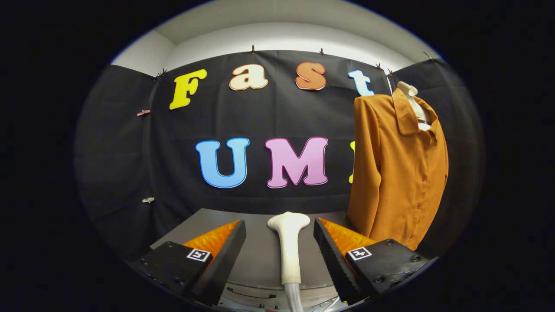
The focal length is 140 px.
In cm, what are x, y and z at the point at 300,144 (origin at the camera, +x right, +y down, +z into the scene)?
(11.0, -11.2, 79.5)

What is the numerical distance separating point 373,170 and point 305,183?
582 millimetres

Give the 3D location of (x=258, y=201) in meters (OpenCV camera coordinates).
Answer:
(-0.135, 0.276, 0.825)

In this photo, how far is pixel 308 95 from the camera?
0.761 m

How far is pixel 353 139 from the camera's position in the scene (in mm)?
796

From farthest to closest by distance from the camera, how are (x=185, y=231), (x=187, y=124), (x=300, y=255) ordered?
1. (x=187, y=124)
2. (x=185, y=231)
3. (x=300, y=255)

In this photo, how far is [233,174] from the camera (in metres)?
0.800

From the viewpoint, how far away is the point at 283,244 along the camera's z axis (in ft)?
0.801

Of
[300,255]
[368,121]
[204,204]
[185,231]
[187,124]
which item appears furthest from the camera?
[204,204]

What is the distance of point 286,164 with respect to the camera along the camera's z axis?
2.639 feet

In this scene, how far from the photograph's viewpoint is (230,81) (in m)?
0.716

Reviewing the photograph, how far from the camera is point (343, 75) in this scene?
74.1 centimetres

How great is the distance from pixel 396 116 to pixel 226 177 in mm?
858

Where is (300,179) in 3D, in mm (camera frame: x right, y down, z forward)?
(114, 121, 822)

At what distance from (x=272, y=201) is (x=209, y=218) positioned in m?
0.468

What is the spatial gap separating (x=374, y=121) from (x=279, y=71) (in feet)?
2.508

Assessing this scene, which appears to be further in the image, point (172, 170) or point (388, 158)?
point (172, 170)

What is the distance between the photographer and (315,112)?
0.774 metres

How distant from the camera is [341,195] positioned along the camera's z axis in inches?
32.90

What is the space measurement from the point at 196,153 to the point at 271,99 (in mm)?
588

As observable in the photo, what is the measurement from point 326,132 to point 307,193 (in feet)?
1.426

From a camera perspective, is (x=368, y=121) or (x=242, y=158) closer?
(x=368, y=121)

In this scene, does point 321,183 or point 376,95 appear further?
point 321,183
